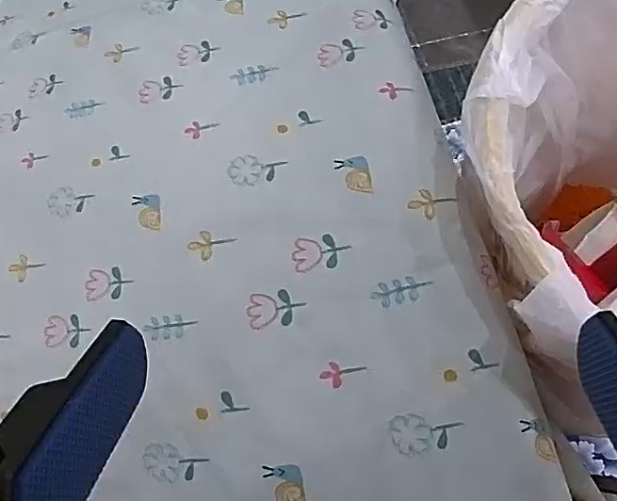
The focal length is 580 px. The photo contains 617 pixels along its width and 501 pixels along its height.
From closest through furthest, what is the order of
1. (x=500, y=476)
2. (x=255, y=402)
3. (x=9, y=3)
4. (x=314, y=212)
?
(x=500, y=476) → (x=255, y=402) → (x=314, y=212) → (x=9, y=3)

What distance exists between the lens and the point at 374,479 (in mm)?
203

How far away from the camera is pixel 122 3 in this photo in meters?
0.325

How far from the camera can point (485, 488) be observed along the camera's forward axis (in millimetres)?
194

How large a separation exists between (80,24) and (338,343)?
25.2 cm

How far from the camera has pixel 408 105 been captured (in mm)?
262

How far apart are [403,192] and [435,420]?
9.7 cm

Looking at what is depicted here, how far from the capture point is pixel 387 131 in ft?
0.847

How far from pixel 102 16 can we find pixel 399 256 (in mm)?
237

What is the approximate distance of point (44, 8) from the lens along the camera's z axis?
339 millimetres

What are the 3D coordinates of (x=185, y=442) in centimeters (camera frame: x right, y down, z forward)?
(-4.9, 7.7, 21.9)

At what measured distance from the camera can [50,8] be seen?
13.30 inches

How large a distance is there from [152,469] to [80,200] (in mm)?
133

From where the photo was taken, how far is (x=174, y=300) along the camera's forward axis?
24.3 cm

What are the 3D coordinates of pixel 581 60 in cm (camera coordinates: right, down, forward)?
(16.0, -10.8, 30.0)

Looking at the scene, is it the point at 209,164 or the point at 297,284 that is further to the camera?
the point at 209,164

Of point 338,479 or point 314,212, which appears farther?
point 314,212

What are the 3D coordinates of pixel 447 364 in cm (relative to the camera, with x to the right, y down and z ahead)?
(5.2, 4.4, 21.4)

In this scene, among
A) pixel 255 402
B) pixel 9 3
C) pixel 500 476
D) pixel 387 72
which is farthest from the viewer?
pixel 9 3

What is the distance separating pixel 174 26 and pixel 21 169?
11.9 centimetres

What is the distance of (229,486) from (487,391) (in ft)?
0.340

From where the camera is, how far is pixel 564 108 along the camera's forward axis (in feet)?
1.043
